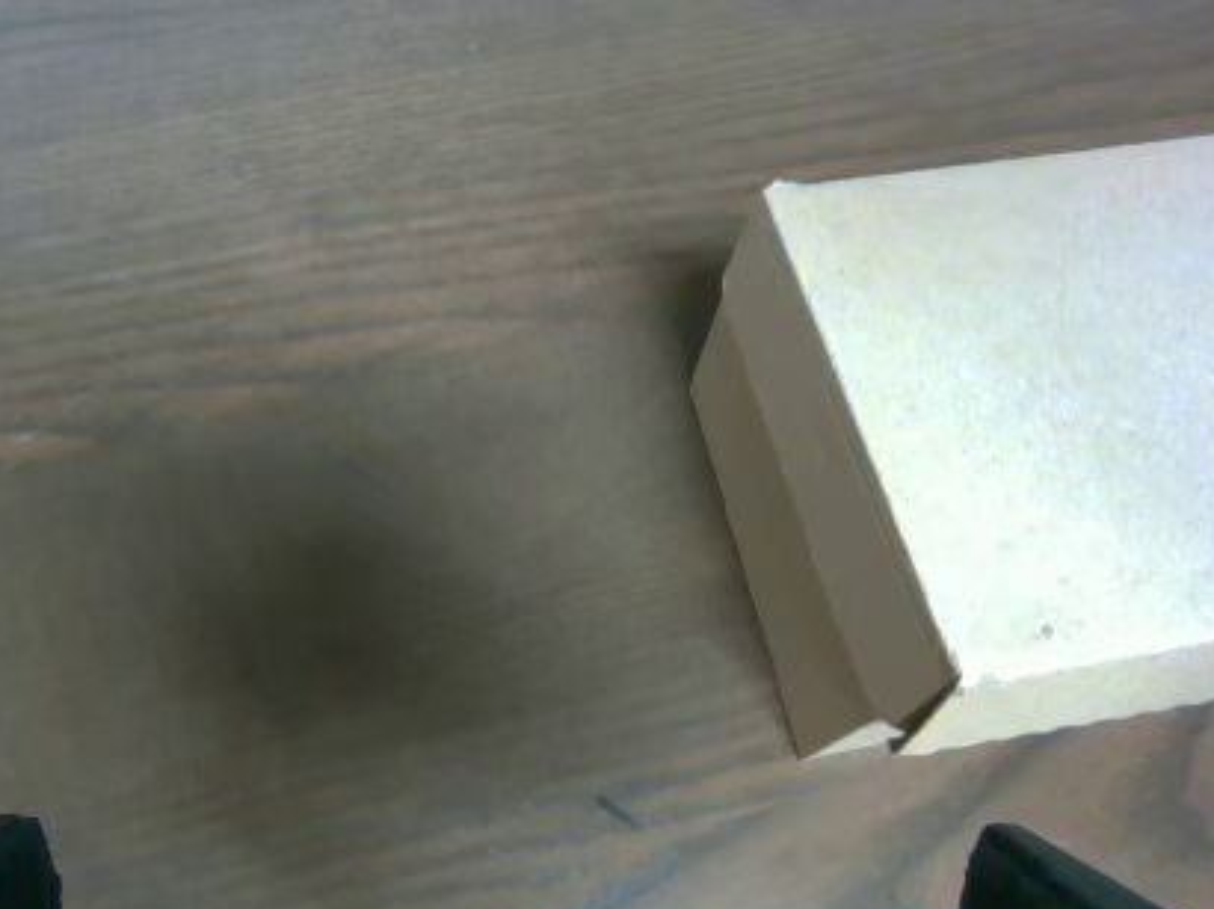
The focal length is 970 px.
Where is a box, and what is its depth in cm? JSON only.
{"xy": [1064, 380], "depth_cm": 22.6}
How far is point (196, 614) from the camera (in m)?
0.306
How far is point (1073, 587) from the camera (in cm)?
20.3
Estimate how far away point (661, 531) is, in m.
0.321
